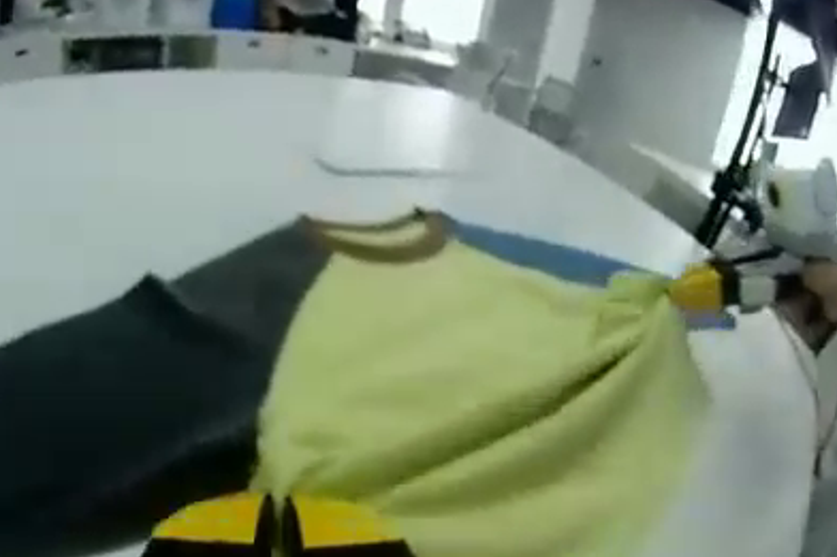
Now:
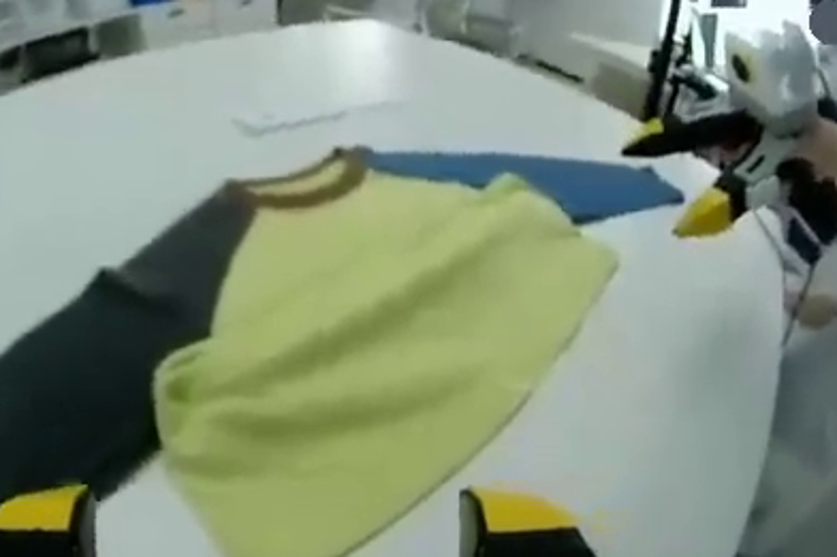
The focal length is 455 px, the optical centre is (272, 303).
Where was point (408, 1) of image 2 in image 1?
[480, 82]
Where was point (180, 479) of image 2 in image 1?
hidden
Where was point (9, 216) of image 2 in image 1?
[53, 194]
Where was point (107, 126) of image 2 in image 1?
[175, 131]
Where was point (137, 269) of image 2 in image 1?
[188, 284]
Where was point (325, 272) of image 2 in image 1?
[402, 336]
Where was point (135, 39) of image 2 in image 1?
[208, 60]
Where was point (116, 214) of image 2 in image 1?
[173, 220]
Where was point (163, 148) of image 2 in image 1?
[233, 165]
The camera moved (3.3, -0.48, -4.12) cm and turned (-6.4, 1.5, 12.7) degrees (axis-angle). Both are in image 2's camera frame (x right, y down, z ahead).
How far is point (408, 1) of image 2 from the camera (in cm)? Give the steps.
Match in image 1: (480, 82)
Lens distortion: too large to triangulate
Depth by eye ≈ 211.5 cm
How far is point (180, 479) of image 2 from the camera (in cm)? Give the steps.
Match in image 1: hidden, so can't triangulate
Depth by eye ≈ 19.7 cm
